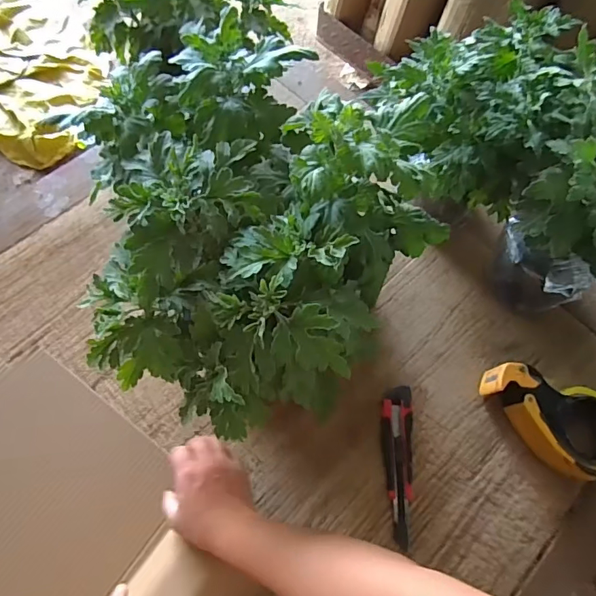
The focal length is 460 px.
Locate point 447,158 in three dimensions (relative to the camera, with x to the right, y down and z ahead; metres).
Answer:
(0.167, -0.156, 0.501)

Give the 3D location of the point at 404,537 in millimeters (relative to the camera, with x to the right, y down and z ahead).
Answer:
(130, 290, 582)

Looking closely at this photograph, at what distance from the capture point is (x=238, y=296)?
39.1 centimetres

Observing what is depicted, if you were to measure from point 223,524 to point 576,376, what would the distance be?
1.715 feet

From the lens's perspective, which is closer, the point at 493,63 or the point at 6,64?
the point at 493,63

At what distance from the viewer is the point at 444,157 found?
50.1cm

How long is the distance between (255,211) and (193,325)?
0.12m

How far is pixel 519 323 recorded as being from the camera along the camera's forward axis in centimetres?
68.9

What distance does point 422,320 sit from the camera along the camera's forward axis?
0.69 m

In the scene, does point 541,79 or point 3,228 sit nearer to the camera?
point 541,79

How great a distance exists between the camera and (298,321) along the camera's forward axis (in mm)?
381

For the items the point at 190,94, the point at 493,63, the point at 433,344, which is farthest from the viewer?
the point at 433,344

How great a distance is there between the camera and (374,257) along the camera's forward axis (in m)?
0.46

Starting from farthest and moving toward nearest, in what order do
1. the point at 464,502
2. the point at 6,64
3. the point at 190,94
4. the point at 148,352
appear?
the point at 6,64 > the point at 464,502 > the point at 190,94 > the point at 148,352

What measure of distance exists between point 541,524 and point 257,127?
0.60m

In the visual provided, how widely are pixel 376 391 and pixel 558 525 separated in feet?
0.89

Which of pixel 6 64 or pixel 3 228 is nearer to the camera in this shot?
pixel 3 228

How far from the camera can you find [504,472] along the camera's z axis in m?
0.61

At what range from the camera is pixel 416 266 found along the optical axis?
72.9cm

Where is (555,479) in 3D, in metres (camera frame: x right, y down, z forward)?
(0.338, 0.236, 0.619)

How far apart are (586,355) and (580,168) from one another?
0.35 metres

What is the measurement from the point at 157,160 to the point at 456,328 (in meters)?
0.49

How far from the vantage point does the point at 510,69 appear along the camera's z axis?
53.5cm
